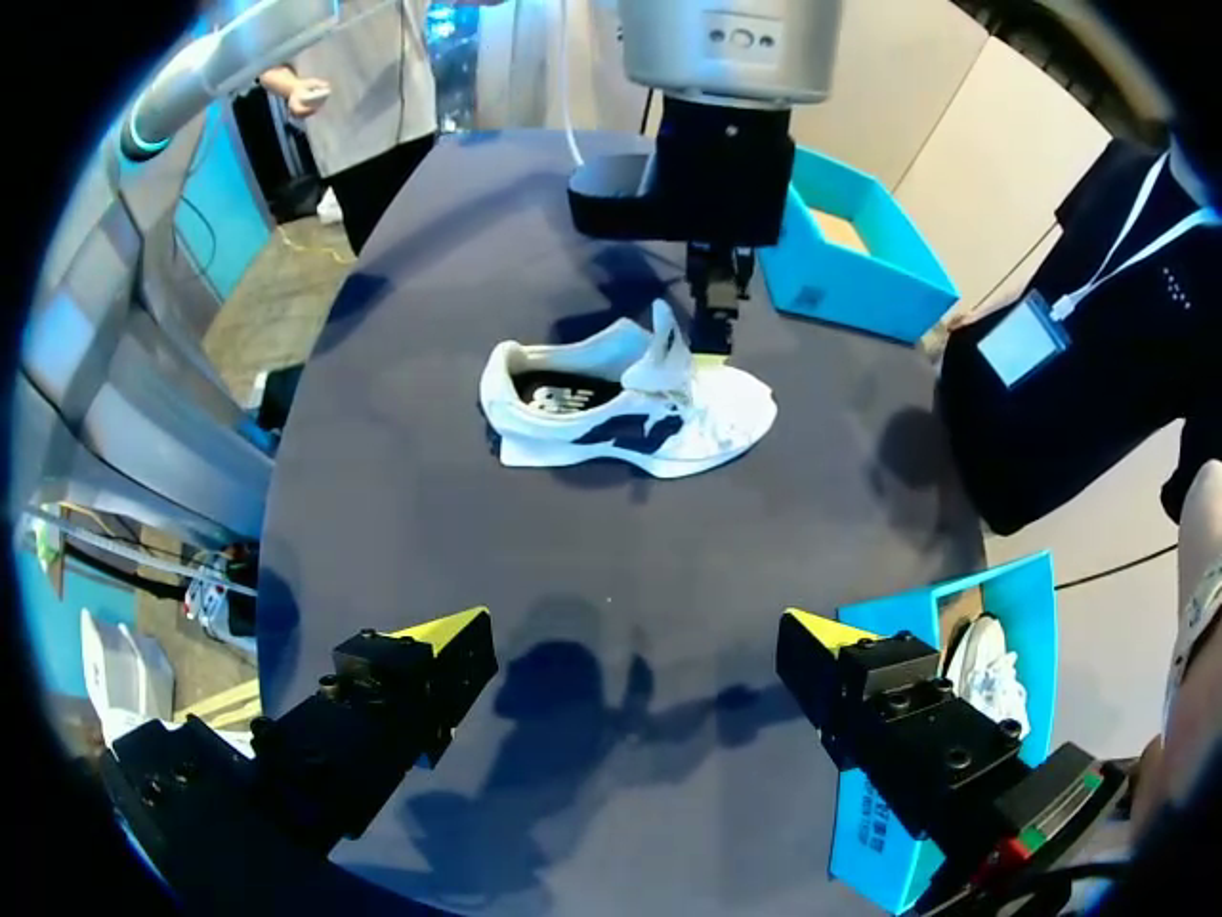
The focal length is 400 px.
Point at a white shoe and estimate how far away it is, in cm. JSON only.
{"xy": [621, 396], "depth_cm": 31.7}
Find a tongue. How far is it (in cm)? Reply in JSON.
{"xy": [663, 371], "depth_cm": 30.0}
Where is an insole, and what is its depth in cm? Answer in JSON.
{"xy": [558, 392], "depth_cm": 37.1}
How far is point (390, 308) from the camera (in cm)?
42.7
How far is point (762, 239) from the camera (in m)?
0.176
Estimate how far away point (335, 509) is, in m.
0.331
